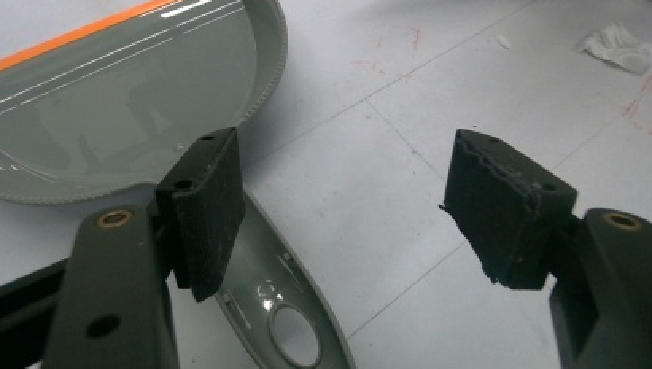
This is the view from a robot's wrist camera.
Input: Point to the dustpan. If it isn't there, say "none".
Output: (107,99)
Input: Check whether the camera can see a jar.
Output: nope
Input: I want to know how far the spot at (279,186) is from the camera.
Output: 17.2cm
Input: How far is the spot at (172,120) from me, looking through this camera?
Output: 18.9cm
